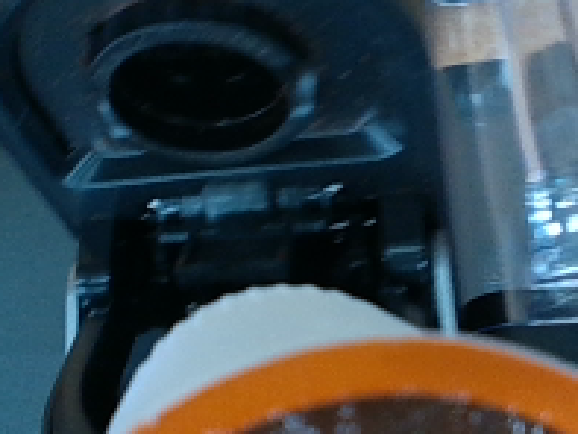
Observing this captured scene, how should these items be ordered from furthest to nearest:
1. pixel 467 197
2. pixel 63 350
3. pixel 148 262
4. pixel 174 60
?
pixel 63 350, pixel 467 197, pixel 148 262, pixel 174 60

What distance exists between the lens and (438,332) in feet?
0.851

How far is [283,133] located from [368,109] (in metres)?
0.025

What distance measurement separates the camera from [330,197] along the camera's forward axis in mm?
271

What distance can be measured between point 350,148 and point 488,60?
10.9cm

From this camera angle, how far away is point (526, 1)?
0.330 m

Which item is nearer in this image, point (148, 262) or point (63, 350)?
point (148, 262)

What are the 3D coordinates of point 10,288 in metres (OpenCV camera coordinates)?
(-0.192, 0.049, 0.612)

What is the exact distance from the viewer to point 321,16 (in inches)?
8.53

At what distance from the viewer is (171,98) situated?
0.836ft

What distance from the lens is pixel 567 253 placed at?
301 mm

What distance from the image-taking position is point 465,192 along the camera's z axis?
0.341 metres

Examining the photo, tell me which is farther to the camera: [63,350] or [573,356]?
[63,350]

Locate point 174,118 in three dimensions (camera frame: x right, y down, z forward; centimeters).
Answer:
(-3.3, -2.8, 25.4)

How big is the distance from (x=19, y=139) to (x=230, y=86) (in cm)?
6.1

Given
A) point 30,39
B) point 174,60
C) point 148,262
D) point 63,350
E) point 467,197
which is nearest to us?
point 30,39

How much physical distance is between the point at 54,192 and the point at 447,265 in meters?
0.119

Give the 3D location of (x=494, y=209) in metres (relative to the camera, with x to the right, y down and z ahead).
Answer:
(0.075, -0.003, 0.332)

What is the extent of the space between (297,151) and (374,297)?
0.162ft

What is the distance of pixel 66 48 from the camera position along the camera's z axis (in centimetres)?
22.7

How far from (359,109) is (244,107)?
0.032 metres

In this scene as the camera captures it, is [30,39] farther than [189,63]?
No

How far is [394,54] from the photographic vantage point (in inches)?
8.54
